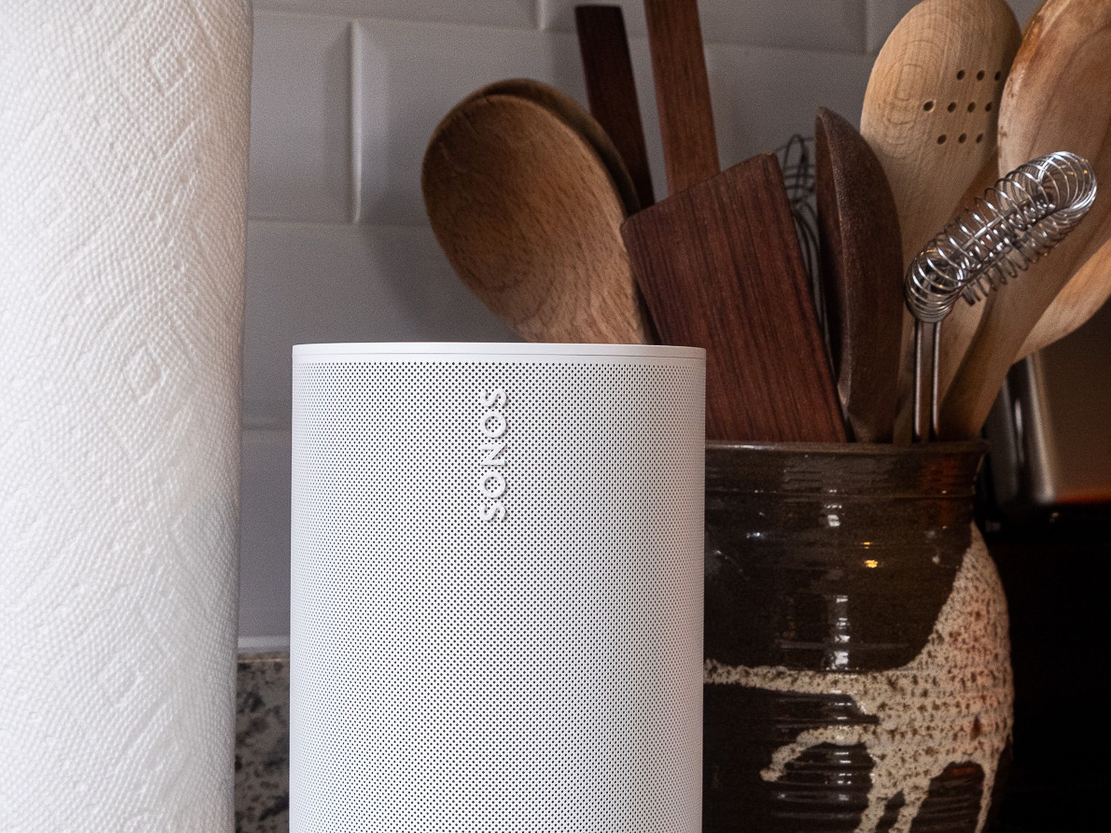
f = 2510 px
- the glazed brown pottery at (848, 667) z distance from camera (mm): 835
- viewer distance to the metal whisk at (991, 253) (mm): 797
